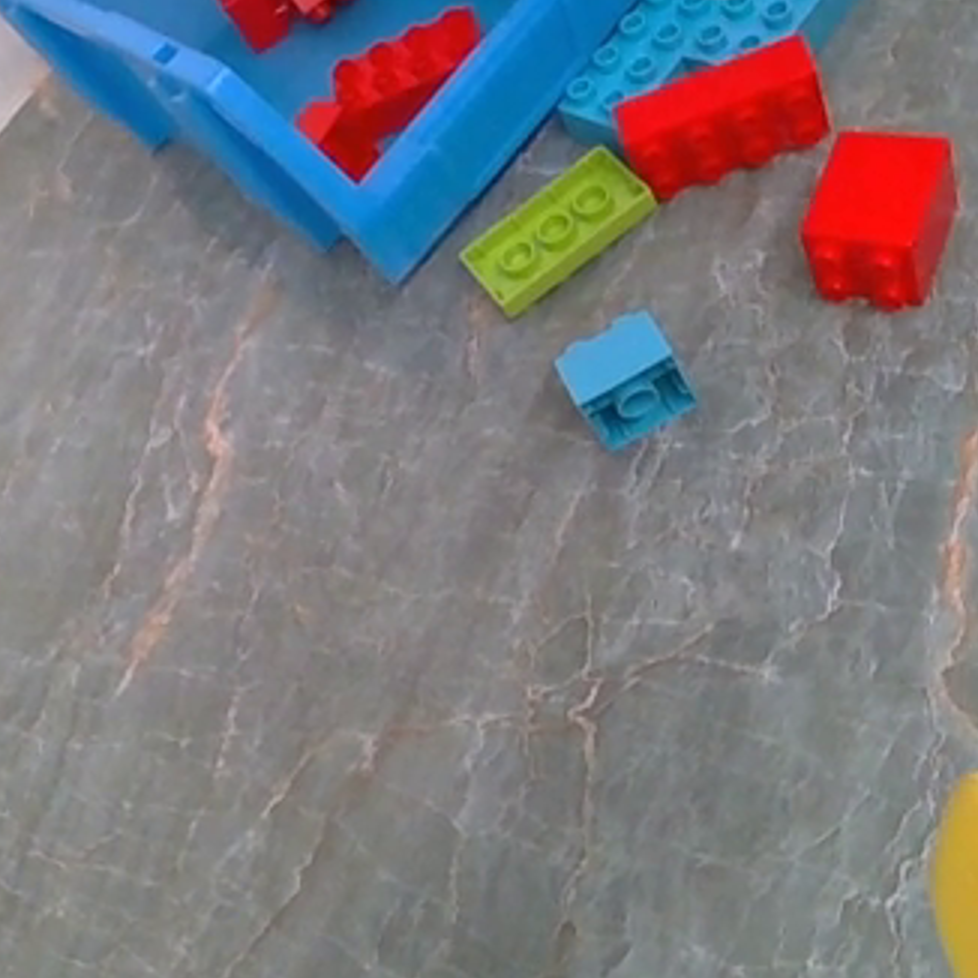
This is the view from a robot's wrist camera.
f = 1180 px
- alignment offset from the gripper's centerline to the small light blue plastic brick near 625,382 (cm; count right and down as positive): 7, 8
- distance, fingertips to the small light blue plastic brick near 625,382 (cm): 27
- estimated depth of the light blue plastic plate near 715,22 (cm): 41
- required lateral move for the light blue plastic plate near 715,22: right
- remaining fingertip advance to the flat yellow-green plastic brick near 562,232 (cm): 33
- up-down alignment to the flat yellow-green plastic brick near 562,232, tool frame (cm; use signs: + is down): 6
